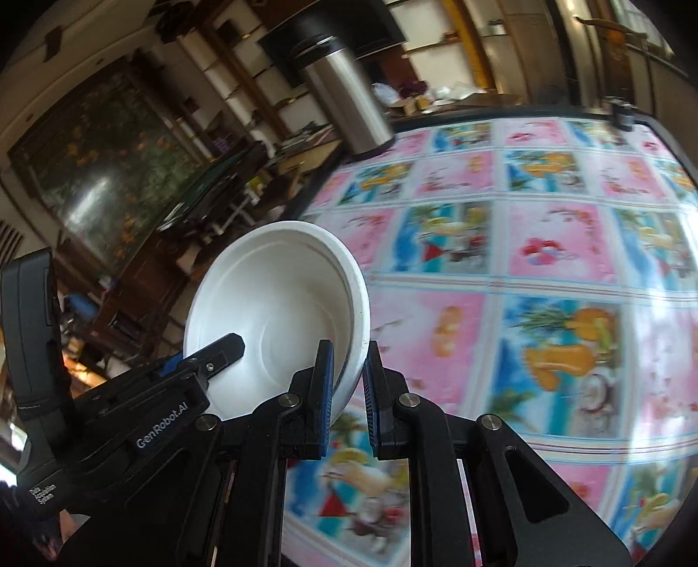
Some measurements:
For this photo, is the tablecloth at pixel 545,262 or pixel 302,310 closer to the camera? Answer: Pixel 302,310
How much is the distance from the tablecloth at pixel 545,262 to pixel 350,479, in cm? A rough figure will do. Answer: 28 cm
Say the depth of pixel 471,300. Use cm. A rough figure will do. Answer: 24 cm
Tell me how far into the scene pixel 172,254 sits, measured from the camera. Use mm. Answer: 2180 mm
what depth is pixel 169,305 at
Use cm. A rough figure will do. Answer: 249 cm
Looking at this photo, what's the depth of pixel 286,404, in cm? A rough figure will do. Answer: 8 cm
